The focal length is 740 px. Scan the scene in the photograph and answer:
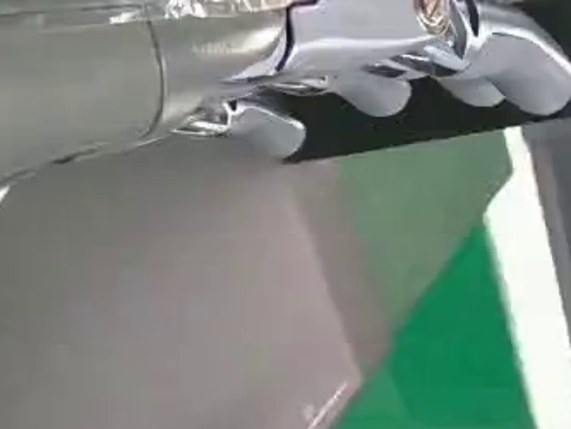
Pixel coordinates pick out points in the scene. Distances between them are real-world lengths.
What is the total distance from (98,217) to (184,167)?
0.053 metres

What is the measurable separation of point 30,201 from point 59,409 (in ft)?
0.244

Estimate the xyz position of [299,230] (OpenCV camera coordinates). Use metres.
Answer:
(0.008, 0.009, 0.397)

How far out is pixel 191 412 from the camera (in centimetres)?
32.3

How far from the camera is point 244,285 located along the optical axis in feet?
1.176

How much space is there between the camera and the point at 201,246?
13.32 inches

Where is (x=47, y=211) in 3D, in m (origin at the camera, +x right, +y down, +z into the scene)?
(-0.083, 0.000, 0.278)

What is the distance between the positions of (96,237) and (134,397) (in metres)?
0.065

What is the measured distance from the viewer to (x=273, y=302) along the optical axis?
0.375 metres

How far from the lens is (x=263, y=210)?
1.232ft

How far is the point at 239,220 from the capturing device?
36.0 centimetres

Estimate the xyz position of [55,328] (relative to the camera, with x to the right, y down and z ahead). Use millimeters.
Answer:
(-81, 42, 274)

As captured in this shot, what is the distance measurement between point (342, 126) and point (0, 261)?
165mm

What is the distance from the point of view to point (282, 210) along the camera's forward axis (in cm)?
38.7

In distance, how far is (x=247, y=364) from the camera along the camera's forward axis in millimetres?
354

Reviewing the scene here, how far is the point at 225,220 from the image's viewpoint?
35.3 cm
